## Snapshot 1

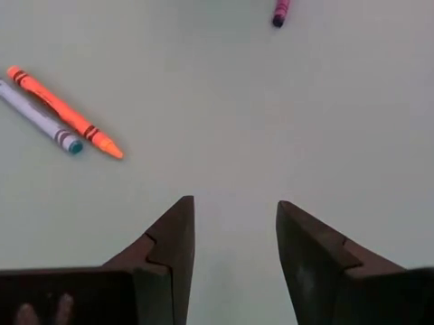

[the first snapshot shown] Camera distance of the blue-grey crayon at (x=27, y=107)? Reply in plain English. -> Along the camera's viewing axis, the blue-grey crayon at (x=27, y=107) is 16.9 cm out.
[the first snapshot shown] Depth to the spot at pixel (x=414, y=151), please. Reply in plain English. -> The spot at pixel (x=414, y=151) appears at a camera distance of 19.3 cm.
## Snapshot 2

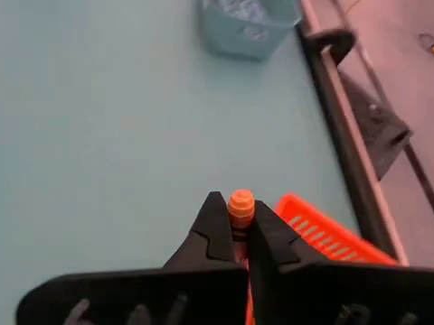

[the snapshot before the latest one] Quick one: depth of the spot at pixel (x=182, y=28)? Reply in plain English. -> Seen from the camera, the spot at pixel (x=182, y=28) lies at a depth of 21.1 cm.
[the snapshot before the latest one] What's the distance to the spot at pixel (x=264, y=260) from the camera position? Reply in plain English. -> The camera is separated from the spot at pixel (x=264, y=260) by 15.7 cm.
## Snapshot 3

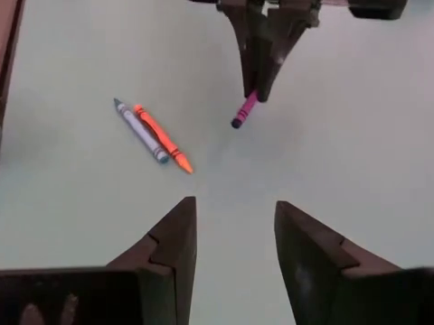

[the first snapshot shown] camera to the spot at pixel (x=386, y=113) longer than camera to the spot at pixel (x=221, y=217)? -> yes
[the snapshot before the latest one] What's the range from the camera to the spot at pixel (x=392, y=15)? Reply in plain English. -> Relative to the camera, the spot at pixel (x=392, y=15) sits at a depth of 240.1 cm.
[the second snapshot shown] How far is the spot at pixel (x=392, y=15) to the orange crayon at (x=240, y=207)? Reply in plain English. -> The segment joining the spot at pixel (x=392, y=15) and the orange crayon at (x=240, y=207) has a length of 297.1 cm.
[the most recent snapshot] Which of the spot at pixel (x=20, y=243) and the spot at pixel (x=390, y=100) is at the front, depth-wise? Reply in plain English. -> Comparing how far the spot at pixel (x=20, y=243) and the spot at pixel (x=390, y=100) are from the camera, the nearer is the spot at pixel (x=20, y=243).
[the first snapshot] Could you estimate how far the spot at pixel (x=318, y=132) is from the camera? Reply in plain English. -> The spot at pixel (x=318, y=132) has a depth from the camera of 19.1 cm.
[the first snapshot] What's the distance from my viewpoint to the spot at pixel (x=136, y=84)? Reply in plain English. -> The spot at pixel (x=136, y=84) has a depth from the camera of 19.0 cm.
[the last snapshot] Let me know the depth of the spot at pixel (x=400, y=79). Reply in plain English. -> As far as I can tell, the spot at pixel (x=400, y=79) is 36.9 cm from the camera.
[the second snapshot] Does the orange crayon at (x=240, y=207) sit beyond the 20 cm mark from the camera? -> no
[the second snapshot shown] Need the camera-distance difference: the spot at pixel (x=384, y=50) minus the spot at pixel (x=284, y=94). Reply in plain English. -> The spot at pixel (x=384, y=50) sits deeper in the scene than the spot at pixel (x=284, y=94), by 174.8 cm.
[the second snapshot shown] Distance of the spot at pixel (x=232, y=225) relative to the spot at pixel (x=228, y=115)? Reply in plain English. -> Measured point to point, the spot at pixel (x=228, y=115) and the spot at pixel (x=232, y=225) are 23.0 cm apart.
